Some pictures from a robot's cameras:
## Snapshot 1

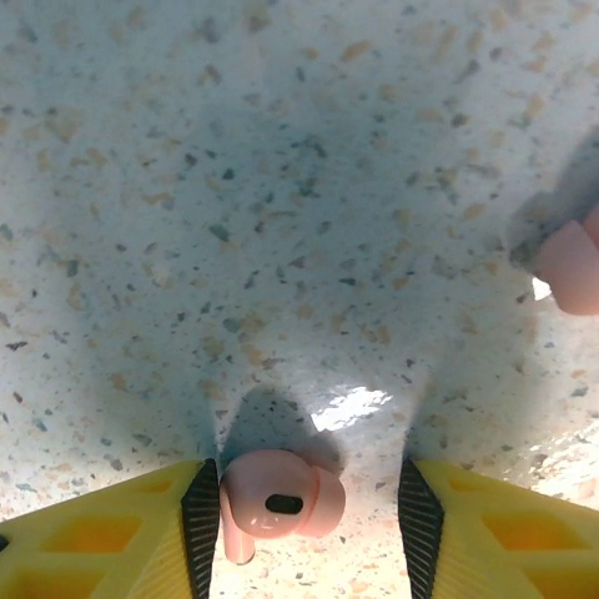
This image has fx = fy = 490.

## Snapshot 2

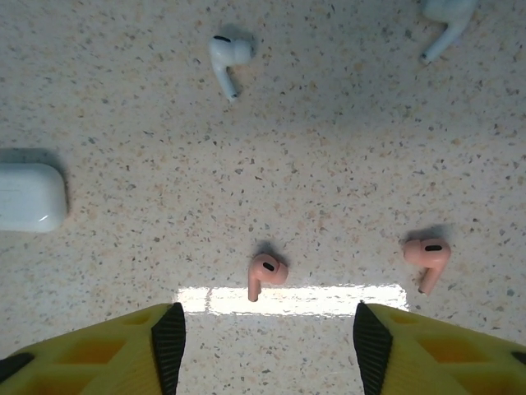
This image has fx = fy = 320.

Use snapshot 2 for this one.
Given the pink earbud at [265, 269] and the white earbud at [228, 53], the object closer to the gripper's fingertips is the pink earbud.
